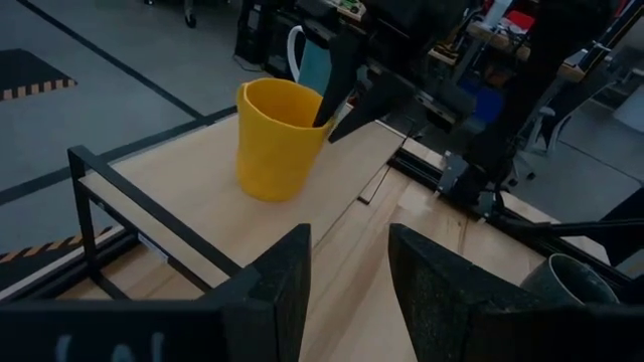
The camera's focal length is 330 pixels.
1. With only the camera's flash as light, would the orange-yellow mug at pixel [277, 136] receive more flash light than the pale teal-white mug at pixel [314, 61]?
yes
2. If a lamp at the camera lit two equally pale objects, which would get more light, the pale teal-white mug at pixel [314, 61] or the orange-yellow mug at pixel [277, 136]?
the orange-yellow mug
